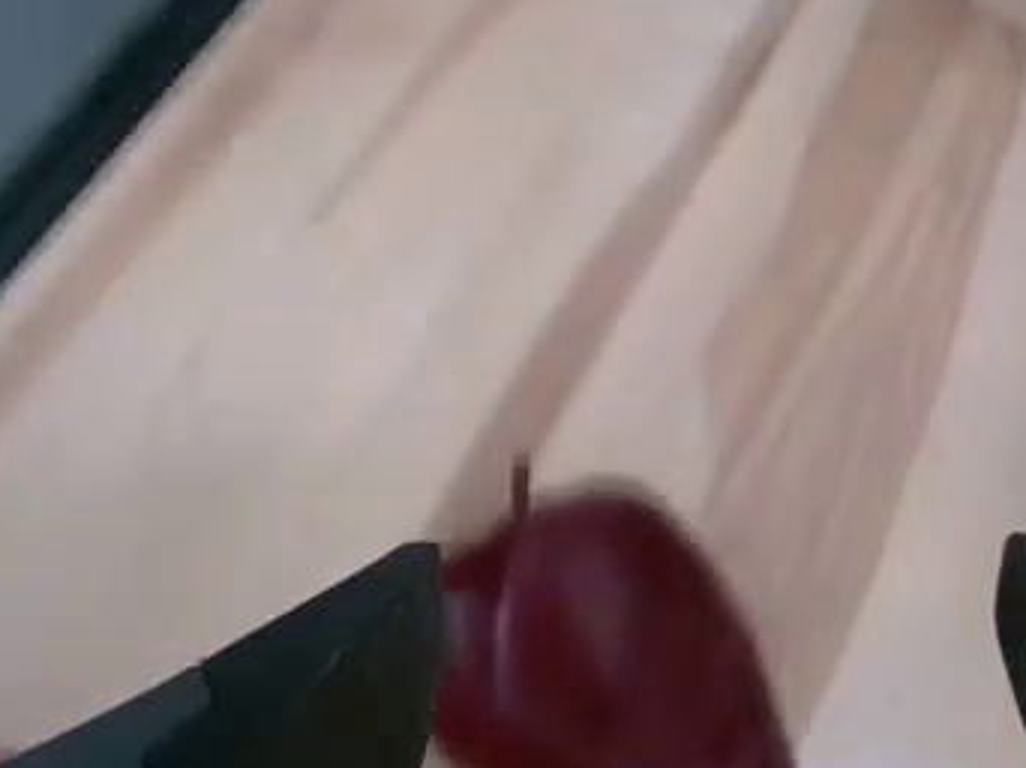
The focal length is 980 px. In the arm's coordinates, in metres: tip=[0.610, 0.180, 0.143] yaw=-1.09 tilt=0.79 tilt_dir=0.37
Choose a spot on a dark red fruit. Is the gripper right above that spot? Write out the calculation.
Dark red fruit: at (610, 688)
Spot straight below the gripper: (622, 706)
Gap right in the picture ≈ -0.003 m
Gap up in the picture ≈ 0.004 m
Picture right, in the arm's axes = (cos(yaw), sin(yaw)) = (cos(-1.09), sin(-1.09)) = (0.462, -0.887)
Picture up, in the arm's axes = (-sin(yaw), cos(yaw)) = (0.887, 0.462)
Move = gap right * picture right + gap up * picture up = -0.003 * (0.462, -0.887) + 0.004 * (0.887, 0.462) = (0.002, 0.005) m
Goal = tip + move = (0.610, 0.180) + (0.002, 0.005) = (0.612, 0.185) m
Length of the move = sqrt(0.002^2 + 0.005^2) = 0.005 m
Lined up (within 0.02 m)? 0.005 < 0.02, so yes
